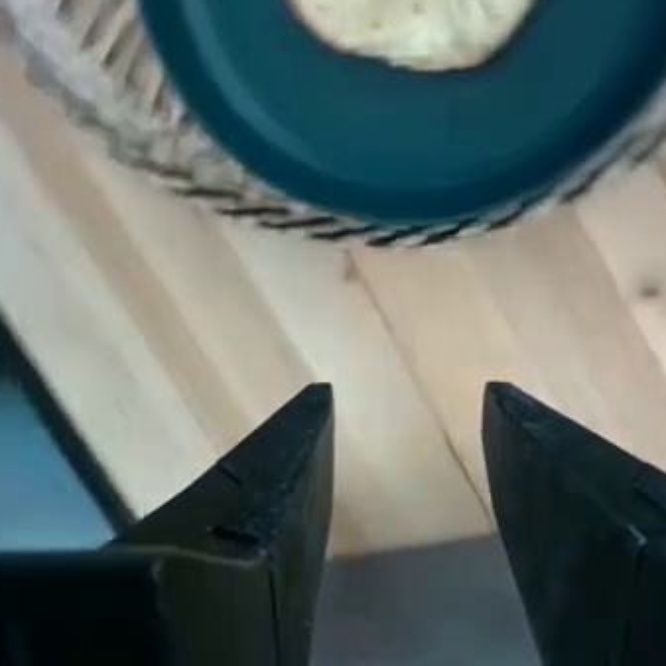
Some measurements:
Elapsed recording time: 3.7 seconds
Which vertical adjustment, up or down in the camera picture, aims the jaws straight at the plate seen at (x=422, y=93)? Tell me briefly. Up, in the camera frame.
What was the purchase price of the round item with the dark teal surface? The price of that item cannot be determined from the photo.
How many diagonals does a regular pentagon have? A regular pentagon has five diagonals.
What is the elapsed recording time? The elapsed recording time is 3.7 seconds.
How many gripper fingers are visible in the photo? There are two gripper fingers visible.
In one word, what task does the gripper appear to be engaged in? Reaching
